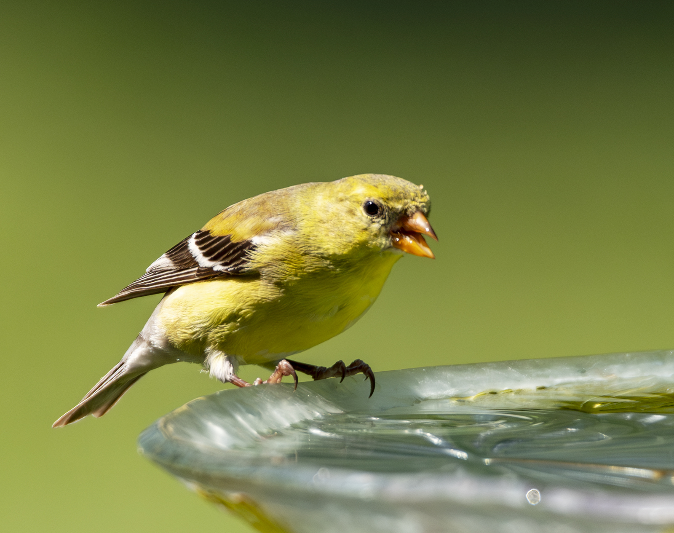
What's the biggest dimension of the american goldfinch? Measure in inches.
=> 4.4
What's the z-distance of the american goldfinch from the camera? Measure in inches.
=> 10.5
